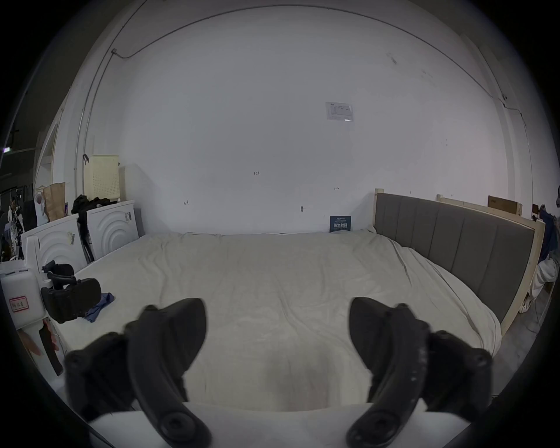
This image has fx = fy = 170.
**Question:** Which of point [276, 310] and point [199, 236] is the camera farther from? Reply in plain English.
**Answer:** Point [199, 236] is deeper.

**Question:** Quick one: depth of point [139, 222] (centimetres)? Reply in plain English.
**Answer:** Close to 134.2 cm.

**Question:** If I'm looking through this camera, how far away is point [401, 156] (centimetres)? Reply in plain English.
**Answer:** Approximately 112.6 cm.

